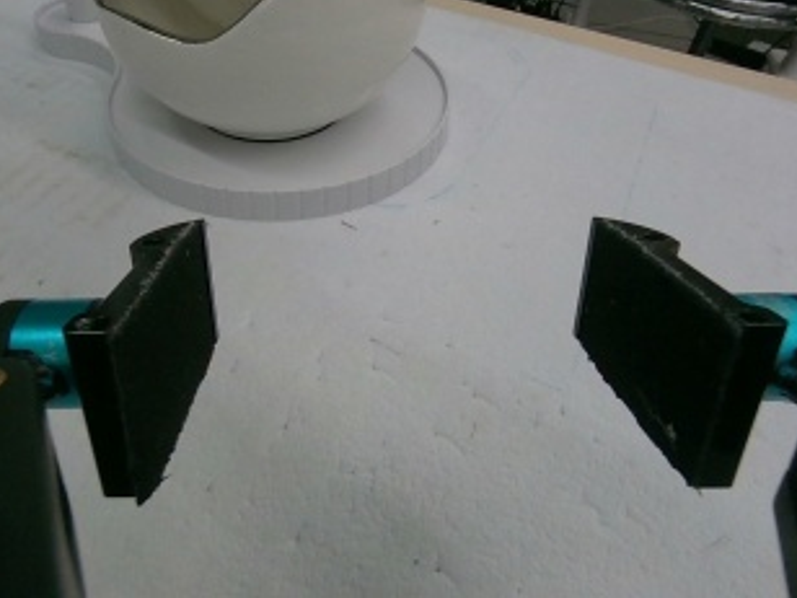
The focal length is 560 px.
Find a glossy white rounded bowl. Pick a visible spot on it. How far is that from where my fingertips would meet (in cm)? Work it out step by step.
Where the fingertips would meet: at (395, 319), depth: about 11.2 cm
Glossy white rounded bowl: at (265, 81), depth: about 20.0 cm
Forward = object depth - fingertip depth = 20.0 - 11.2 = 8.8 cm
Right of the fingertips: about -3.9 cm
Down from the fingertips: about -7.9 cm
Straight-line distance = sqrt(forward^2 + right^2 + down^2) = sqrt(8.8^2 + (-3.9)^2 + (-7.9)^2) = 12.5 cm
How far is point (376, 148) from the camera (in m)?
0.25
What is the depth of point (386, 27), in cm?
20.4
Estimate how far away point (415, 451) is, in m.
0.17
